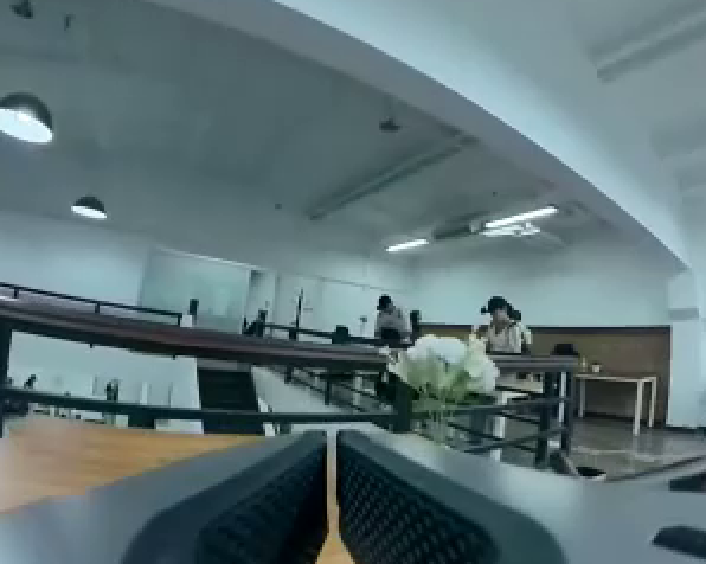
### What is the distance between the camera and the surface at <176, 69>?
323.0 cm

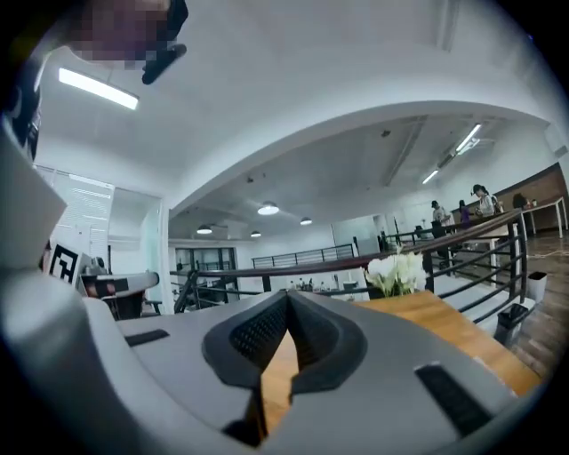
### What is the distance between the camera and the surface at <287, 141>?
118.8 cm

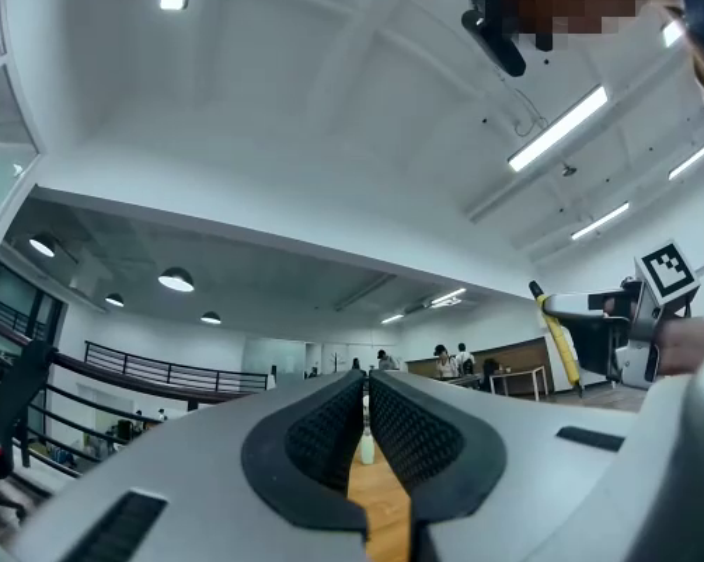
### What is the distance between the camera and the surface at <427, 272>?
220.3 cm

